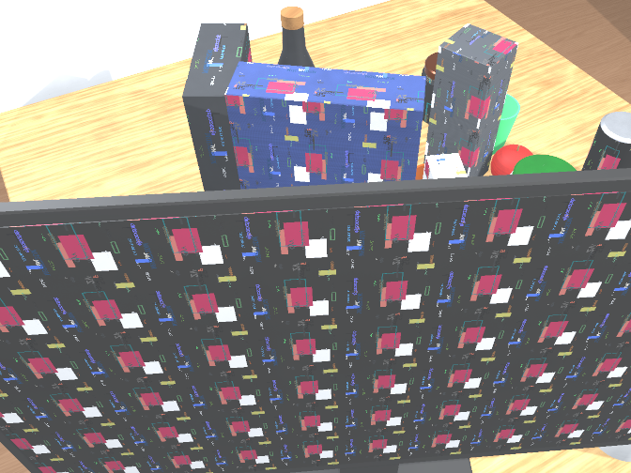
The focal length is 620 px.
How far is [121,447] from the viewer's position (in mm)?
485

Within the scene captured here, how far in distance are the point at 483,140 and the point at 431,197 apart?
1.941 ft

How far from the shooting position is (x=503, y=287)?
35.5cm

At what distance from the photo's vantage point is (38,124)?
1043 mm

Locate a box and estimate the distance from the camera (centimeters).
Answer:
(469, 96), 78.9 centimeters

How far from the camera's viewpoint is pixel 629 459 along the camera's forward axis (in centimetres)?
63.7

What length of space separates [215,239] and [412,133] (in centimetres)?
34.7

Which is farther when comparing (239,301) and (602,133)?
(602,133)

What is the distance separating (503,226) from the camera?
1.031ft

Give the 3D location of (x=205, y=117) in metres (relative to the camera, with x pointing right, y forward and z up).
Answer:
(-0.133, 0.764, 0.144)

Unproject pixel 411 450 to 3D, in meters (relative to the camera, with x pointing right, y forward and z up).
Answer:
(0.082, 0.525, -0.181)

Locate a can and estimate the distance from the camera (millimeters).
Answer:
(618,142), 801 millimeters

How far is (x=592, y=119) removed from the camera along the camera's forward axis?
1.01 meters

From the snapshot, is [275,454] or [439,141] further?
[439,141]

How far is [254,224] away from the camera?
0.997 feet

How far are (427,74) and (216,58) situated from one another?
0.34 meters

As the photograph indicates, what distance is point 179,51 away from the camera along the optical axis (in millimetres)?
1141

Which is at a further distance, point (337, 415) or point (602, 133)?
point (602, 133)

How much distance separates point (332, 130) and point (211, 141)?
0.734 feet
